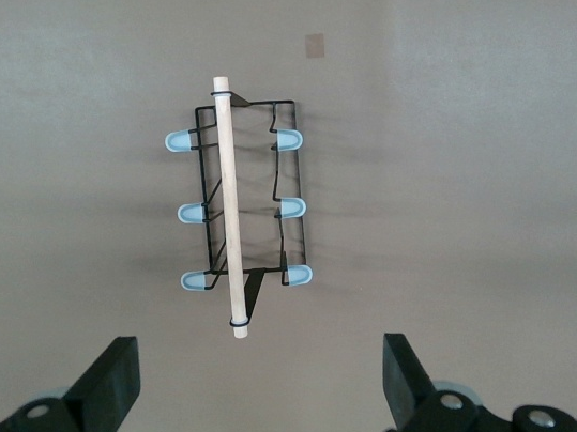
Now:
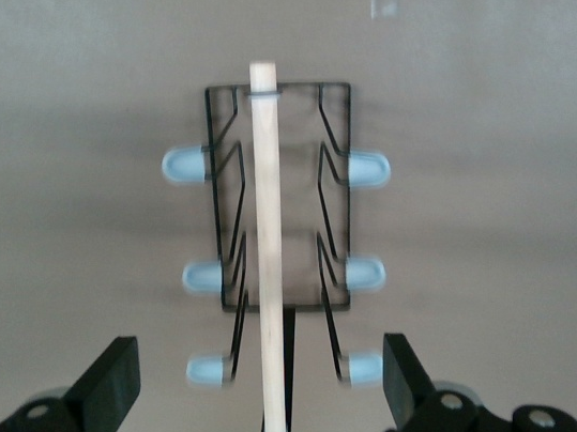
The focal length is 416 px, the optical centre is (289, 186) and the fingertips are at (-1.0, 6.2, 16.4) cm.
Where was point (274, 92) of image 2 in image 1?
[227, 92]
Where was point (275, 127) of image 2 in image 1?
[229, 111]
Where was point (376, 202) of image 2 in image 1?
[320, 185]
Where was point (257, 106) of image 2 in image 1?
[217, 100]
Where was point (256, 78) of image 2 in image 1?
[216, 84]
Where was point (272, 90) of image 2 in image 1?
[226, 90]
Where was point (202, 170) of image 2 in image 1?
[190, 143]
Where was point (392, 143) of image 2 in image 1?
[327, 142]
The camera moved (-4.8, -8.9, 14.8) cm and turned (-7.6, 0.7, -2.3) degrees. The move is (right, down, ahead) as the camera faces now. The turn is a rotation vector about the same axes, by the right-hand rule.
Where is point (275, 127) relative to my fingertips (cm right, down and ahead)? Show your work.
Same point in image 1: (229, 111)
Lens distortion: small
With the camera's turn undone = (229, 111) rotated by (7.6, -0.7, 2.3) degrees = (226, 50)
Disparity in y = 50 - 127 = -77 px
Pixels from centre = 50 - 186 = -136 px
Depth = (focal length * move down - pixels from centre * move ahead) / disparity = (416 * (-8.9) - (-136) * 14.8) / (-77) = (-3702.4 - (-2012.8)) / (-77) = -1689.6 / (-77) = 21.9 cm
Right of the camera = (x - centre x) * depth / focal length = (275 - 289) * 21.9 / 416 = -0.7 cm
Down from the camera = (y - centre y) * depth / focal length = (127 - 186) * 21.9 / 416 = -3.1 cm
From the fingertips = (right, down, depth) - fingertips = (-0.7, -3.1, 21.9) - (-1.0, 6.2, 16.4) = (0.3, -9.3, 5.5) cm
Is that point where the fingertips would close? no
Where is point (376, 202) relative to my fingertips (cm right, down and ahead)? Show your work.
Same point in image 1: (320, 185)
Lens distortion: small
With the camera's turn undone = (320, 185) rotated by (7.6, -0.7, 2.3) degrees = (316, 131)
Disparity in y = 131 - 202 = -71 px
Pixels from centre = 131 - 186 = -55 px
Depth = (focal length * move down - pixels from centre * move ahead) / disparity = (416 * (-8.9) - (-55) * 14.8) / (-71) = (-3702.4 - (-814)) / (-71) = -2888.4 / (-71) = 40.7 cm
Right of the camera = (x - centre x) * depth / focal length = (376 - 289) * 40.7 / 416 = 8.5 cm
Down from the camera = (y - centre y) * depth / focal length = (202 - 186) * 40.7 / 416 = 1.6 cm
From the fingertips = (right, down, depth) - fingertips = (8.5, 1.6, 40.7) - (-1.0, 6.2, 16.4) = (9.5, -4.6, 24.3) cm
Is that point where the fingertips would close? no
